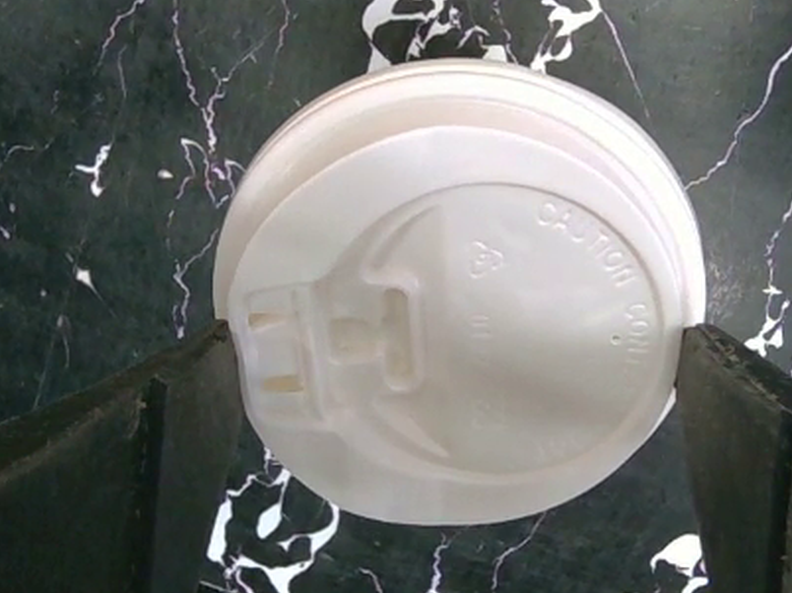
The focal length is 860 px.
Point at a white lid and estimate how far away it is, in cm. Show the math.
Pixel: (458, 288)
Edges: (390, 67), (535, 513)
Span in pixels = √((535 − 390)² + (513 − 67)²) = 469 px
Actual span ≈ 8.2 cm
Depth = focal length × actual span / span in pixels = 860 × 8.2 / 469 = 15.0 cm
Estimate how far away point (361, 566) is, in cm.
29.2
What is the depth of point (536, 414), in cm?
14.7
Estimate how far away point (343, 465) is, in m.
0.150
